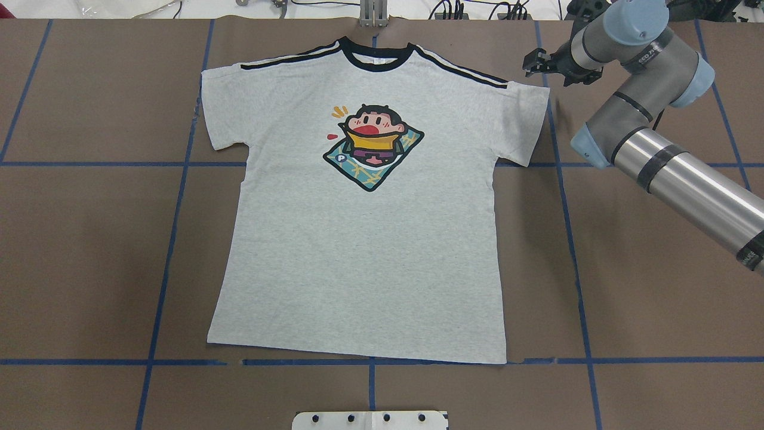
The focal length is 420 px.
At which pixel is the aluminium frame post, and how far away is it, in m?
(373, 12), 0.990 m
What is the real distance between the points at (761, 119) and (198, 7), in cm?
145.4
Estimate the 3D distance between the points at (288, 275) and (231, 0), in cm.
86.7
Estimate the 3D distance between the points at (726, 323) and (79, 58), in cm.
149.7
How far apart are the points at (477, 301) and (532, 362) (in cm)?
14.5
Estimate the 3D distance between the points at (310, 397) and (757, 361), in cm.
81.8
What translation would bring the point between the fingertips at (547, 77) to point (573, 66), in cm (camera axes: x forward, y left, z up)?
-15.6, 1.2, -3.2
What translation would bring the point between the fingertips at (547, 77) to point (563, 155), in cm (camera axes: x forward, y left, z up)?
-1.3, -3.1, -17.5
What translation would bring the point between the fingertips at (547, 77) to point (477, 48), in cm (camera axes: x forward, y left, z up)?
9.4, 13.2, 10.2
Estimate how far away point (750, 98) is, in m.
0.976
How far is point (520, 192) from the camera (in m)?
0.882
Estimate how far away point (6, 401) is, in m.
0.723
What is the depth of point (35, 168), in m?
0.890
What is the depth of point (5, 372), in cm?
73.8
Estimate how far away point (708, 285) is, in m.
0.820
